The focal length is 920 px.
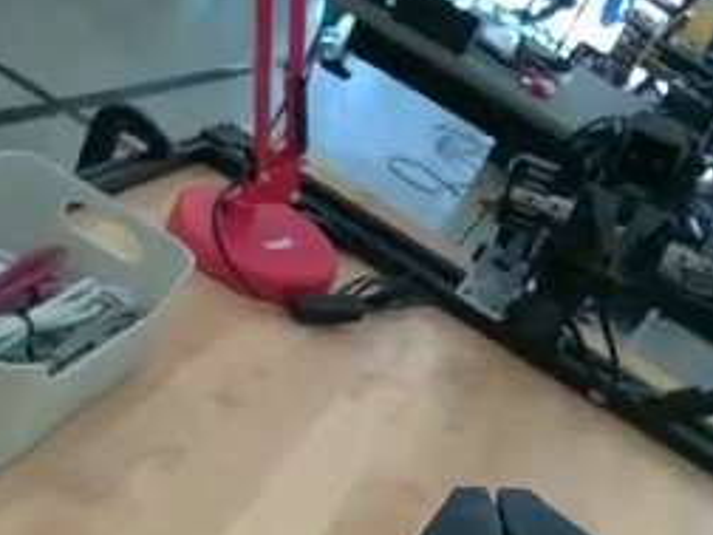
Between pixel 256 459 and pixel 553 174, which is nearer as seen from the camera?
pixel 256 459

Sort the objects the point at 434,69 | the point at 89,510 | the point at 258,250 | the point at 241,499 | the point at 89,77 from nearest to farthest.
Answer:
the point at 89,510, the point at 241,499, the point at 258,250, the point at 434,69, the point at 89,77

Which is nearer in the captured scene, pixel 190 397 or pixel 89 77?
pixel 190 397

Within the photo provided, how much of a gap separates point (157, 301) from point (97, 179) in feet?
0.680

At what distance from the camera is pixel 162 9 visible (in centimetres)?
431.4

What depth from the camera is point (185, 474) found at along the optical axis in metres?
0.529

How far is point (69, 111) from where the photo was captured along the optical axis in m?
2.973

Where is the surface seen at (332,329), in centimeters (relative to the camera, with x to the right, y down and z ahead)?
(-1.9, 5.3, 75.6)

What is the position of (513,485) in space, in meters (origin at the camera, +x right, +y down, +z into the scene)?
(0.119, 0.165, 0.678)

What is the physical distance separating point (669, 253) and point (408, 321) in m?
0.252

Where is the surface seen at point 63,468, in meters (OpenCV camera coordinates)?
(-0.157, 0.109, 0.492)

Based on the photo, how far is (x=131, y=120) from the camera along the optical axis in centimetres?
85.0

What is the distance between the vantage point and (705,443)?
2.854ft

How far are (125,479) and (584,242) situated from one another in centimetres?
35.9

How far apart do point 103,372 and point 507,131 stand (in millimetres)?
767

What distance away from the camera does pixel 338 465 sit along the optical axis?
1.977 ft

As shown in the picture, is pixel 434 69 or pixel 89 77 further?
pixel 89 77

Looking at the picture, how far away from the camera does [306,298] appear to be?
744 mm

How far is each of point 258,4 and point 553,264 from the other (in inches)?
14.28

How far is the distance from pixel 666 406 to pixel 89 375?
568mm

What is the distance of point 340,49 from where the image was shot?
126.7 centimetres

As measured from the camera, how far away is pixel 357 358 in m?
0.734

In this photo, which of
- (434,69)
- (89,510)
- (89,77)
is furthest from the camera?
(89,77)
